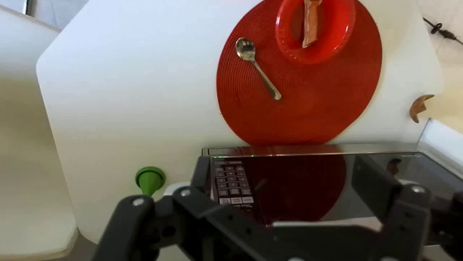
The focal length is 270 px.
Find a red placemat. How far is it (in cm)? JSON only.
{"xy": [327, 89], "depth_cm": 59.4}
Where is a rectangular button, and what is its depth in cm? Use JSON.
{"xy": [237, 200], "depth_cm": 45.5}
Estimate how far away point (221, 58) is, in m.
0.537
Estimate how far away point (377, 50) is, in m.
0.566
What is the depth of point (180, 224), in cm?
11.4
